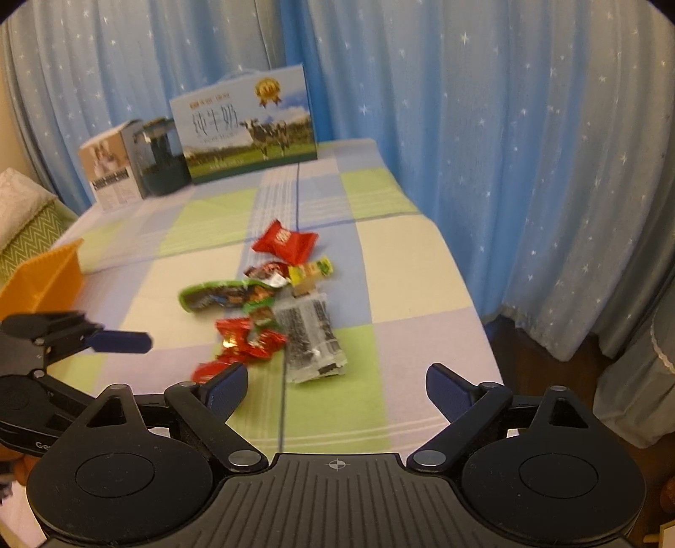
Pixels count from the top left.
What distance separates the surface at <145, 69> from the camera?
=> about 672 mm
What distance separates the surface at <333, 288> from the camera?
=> about 325 mm
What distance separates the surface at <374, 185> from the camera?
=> about 484 mm
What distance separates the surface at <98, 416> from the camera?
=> about 63 mm
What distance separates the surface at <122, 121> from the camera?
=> about 821 mm
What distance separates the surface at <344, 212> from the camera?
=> about 431 mm
